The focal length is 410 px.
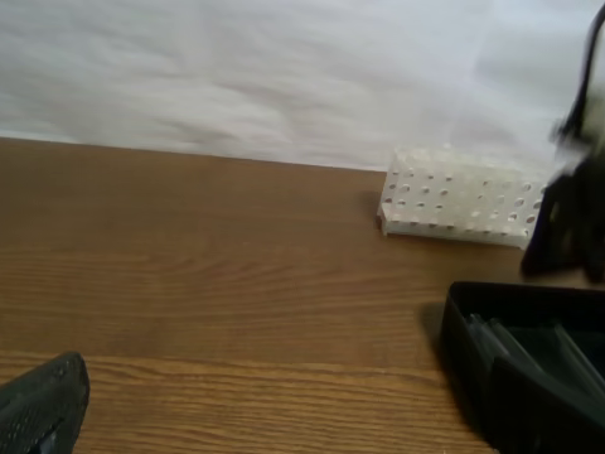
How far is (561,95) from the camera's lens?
1.992 ft

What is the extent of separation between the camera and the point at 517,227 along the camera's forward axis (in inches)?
19.56

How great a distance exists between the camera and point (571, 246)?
28.6 cm

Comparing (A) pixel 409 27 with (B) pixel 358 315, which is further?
(A) pixel 409 27

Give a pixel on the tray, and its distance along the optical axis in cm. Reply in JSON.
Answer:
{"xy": [570, 367], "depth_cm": 34.3}

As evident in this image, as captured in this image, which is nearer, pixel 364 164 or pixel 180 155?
pixel 180 155

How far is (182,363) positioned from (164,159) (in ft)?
1.223

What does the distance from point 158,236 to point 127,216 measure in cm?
5.3

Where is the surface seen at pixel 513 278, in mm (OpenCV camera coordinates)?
(227, 55, 447)

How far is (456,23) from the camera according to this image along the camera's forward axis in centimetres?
54.8

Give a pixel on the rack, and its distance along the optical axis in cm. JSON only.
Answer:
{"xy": [463, 203], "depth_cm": 47.6}

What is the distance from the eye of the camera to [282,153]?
2.062 ft

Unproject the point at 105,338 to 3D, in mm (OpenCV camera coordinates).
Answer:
(-149, 84, 301)

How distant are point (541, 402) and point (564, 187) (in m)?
0.267

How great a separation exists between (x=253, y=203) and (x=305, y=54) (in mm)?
221

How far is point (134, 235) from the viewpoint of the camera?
42.0 cm

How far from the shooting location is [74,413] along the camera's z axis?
9.0 cm

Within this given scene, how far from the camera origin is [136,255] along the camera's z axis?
15.42 inches

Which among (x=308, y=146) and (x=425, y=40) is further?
(x=308, y=146)
